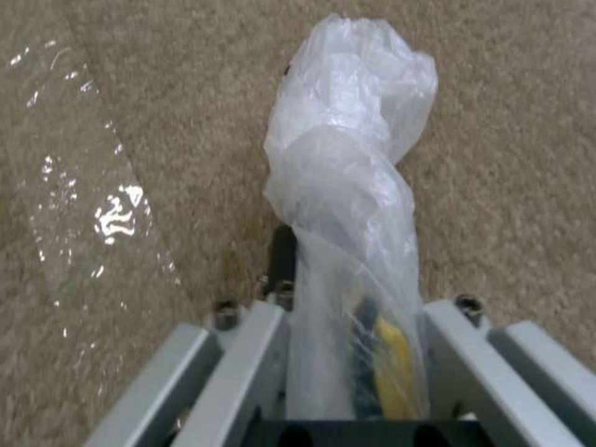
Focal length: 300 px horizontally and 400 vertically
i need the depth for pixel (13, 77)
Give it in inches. The distance from the camera to pixel (13, 77) is 5.8 in.
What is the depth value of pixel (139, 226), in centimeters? The camera is separated from pixel (139, 226) by 12.6 cm.
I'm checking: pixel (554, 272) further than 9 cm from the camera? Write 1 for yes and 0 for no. 1
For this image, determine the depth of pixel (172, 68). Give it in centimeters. In camera coordinates, pixel (172, 68) has a depth of 15.3 cm.
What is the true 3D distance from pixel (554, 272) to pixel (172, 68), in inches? As the crow flies, pixel (554, 272) to pixel (172, 68) is 7.4 in.
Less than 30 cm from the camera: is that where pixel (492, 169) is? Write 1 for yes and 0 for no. 1
